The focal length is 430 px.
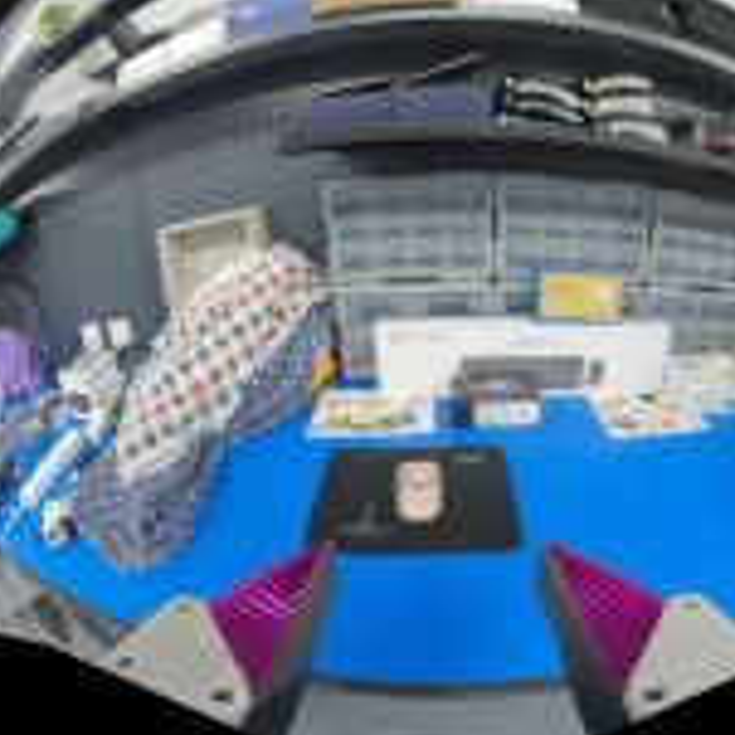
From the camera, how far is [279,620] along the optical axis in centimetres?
10.1

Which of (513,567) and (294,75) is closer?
(513,567)

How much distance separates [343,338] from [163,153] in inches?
26.59

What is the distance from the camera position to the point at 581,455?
570 millimetres

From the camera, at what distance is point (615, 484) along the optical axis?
50.0 centimetres

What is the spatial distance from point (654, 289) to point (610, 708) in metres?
0.803

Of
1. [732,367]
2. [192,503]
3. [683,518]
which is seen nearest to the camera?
[683,518]

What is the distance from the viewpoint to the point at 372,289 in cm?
76.8

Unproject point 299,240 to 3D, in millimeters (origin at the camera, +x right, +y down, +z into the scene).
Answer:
(-158, -282, 919)

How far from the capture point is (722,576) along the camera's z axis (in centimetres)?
31.1

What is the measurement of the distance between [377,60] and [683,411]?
2.971 feet

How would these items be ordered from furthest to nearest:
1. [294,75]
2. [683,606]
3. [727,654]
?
[294,75], [683,606], [727,654]

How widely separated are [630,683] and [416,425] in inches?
25.29

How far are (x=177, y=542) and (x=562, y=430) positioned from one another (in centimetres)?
59.8

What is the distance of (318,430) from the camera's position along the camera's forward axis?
71.9 cm

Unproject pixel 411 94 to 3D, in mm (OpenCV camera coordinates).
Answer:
(49, -403, 533)

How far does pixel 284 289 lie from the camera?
0.793 m

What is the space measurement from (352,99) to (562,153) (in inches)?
17.77

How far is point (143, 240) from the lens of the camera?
983 mm

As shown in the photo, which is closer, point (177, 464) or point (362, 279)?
point (177, 464)

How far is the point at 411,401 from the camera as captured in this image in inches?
30.05

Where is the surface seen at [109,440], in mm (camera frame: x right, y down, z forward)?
(-550, 144, 763)

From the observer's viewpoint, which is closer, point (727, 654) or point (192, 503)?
point (727, 654)
